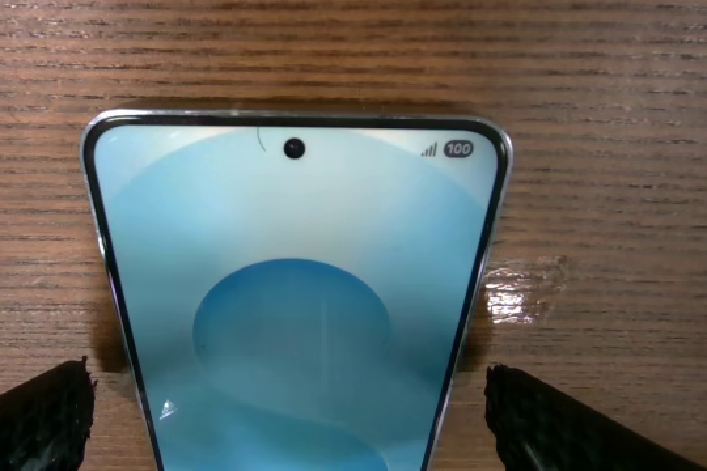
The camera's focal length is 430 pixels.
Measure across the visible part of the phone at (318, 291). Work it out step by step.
Real size ≈ 7.3 cm
Endpoints: (113, 289), (474, 293)
Apparent size = √((474 − 113)² + (293 − 289)²) = 361 px
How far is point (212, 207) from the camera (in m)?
0.075
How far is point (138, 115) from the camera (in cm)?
7.3
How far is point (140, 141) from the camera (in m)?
0.072
